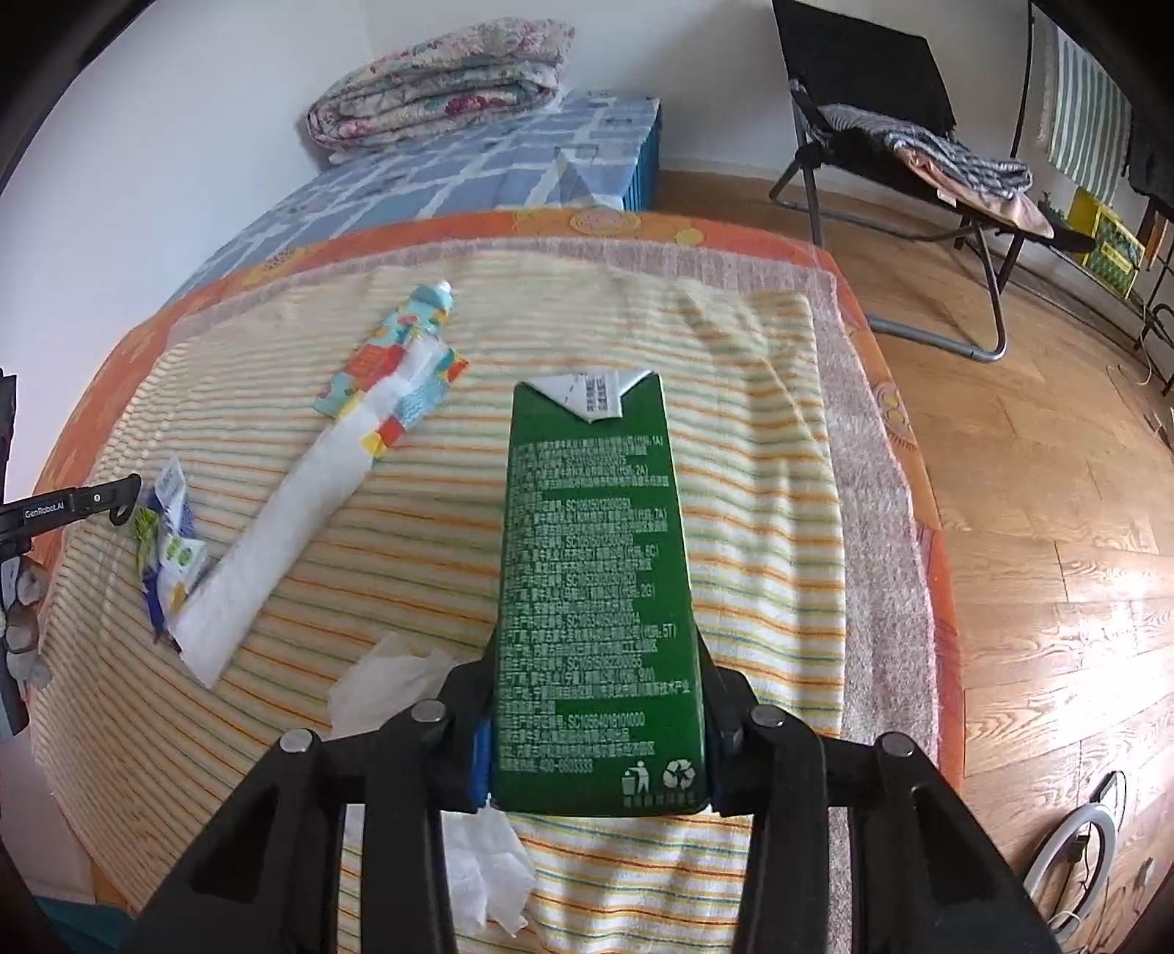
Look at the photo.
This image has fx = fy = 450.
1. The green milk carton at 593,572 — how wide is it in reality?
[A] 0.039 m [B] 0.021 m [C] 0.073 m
[A]
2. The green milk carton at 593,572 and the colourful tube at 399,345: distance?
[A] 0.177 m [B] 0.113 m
[A]
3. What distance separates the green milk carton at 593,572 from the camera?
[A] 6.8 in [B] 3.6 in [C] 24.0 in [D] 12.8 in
[B]
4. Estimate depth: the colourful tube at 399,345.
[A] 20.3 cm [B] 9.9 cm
[A]
